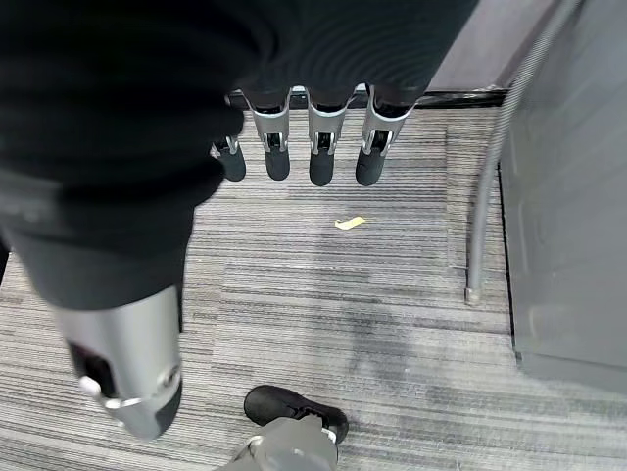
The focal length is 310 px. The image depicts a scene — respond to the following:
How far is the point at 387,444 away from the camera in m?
0.555

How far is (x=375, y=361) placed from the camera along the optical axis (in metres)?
0.576

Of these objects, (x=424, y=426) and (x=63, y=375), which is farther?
(x=63, y=375)

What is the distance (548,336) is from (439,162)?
374 millimetres

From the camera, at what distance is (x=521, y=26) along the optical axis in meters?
0.499

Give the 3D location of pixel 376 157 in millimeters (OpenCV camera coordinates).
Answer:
(42, -50, 165)

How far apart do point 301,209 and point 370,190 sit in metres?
0.153

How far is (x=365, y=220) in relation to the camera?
64.2 centimetres

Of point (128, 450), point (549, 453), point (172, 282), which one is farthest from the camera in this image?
point (128, 450)

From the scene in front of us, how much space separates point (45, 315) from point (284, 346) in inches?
21.65

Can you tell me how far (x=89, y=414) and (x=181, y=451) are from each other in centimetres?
21.2

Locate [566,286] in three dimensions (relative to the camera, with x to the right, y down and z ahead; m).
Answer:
(0.380, 0.049, 0.436)

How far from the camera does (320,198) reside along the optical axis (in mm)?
665

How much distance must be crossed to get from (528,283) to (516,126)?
0.929 feet

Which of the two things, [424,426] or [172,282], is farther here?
[424,426]

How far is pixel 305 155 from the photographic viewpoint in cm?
69.4

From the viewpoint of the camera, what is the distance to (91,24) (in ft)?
0.146

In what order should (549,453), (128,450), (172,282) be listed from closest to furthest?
(172,282)
(549,453)
(128,450)

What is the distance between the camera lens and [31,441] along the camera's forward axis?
0.634 metres

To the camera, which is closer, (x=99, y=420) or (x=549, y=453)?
(x=549, y=453)

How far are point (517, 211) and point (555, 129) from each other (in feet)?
0.467

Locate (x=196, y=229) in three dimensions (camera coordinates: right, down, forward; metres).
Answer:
(-0.227, -0.049, 0.686)

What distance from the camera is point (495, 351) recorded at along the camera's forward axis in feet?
1.830
